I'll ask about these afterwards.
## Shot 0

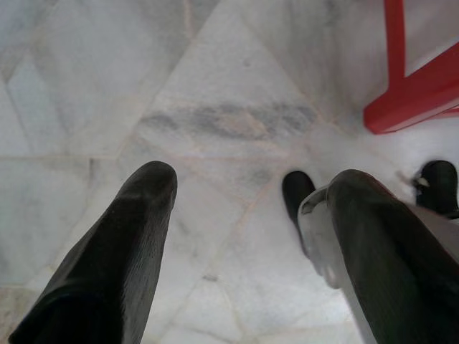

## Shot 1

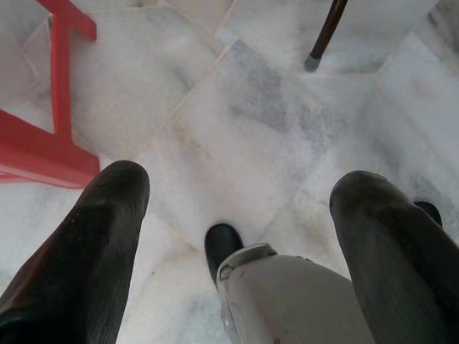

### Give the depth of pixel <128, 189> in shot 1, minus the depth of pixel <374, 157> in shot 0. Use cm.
-52.3 centimeters.

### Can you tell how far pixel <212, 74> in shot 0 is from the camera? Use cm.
Roughly 63.5 centimeters.

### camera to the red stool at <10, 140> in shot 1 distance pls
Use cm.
Roughly 42.2 centimeters.

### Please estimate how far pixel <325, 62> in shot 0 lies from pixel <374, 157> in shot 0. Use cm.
Roughly 22.7 centimeters.

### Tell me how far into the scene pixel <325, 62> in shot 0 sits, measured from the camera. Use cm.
Roughly 61.3 centimeters.

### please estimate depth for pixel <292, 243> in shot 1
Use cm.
Roughly 64.4 centimeters.

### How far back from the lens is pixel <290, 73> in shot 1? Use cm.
Roughly 66.8 centimeters.

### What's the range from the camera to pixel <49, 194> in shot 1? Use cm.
Roughly 64.1 centimeters.

